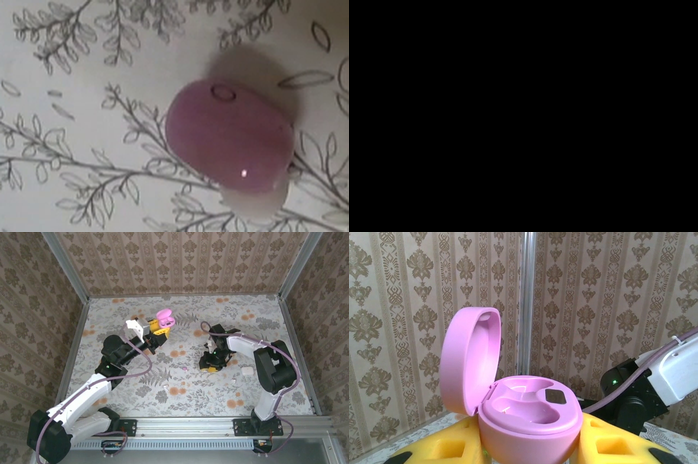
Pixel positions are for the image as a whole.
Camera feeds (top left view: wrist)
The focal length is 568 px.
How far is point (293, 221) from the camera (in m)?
0.108
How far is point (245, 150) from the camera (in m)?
0.091
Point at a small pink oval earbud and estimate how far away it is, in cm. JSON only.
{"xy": [227, 134], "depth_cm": 9.1}
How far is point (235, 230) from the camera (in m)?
0.116
